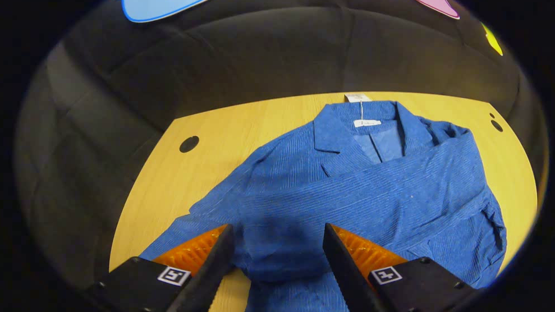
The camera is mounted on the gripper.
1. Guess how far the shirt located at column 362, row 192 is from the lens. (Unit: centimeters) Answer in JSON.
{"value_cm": 22}
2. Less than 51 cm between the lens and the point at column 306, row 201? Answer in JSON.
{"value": true}
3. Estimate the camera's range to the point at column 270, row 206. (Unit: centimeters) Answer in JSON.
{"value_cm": 23}
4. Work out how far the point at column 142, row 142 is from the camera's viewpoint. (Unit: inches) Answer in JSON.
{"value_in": 19}
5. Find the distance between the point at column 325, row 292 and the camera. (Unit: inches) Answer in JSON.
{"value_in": 5}
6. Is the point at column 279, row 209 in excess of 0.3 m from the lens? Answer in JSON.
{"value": false}
